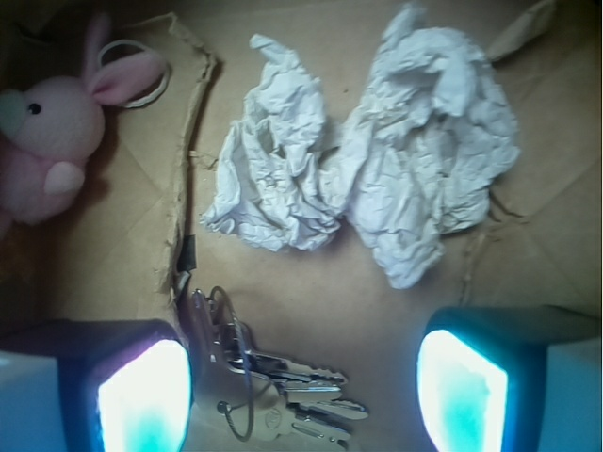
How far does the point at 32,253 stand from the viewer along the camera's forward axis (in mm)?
145

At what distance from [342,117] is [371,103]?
0.106ft

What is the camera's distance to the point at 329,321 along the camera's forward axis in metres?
0.111

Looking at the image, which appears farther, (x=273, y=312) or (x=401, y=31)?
(x=273, y=312)

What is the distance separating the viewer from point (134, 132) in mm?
129

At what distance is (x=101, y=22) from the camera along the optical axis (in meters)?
0.115

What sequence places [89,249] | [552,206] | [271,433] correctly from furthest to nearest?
1. [89,249]
2. [271,433]
3. [552,206]

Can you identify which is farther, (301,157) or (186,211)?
(186,211)

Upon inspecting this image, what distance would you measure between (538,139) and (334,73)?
0.068m

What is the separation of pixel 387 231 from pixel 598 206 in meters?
0.070

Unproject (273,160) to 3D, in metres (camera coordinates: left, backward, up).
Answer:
(0.003, -0.080, 0.018)

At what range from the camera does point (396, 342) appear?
0.104 meters

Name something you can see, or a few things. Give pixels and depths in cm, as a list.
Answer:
- pink plush bunny [48,132]: 11.0 cm
- silver keys [283,386]: 11.2 cm

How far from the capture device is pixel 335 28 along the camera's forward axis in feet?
0.350

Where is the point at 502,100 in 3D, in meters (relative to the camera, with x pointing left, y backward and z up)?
(-0.052, -0.070, 0.031)

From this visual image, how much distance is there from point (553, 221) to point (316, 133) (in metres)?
0.078

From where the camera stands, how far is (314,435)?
110 mm

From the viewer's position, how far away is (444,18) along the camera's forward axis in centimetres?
9.6
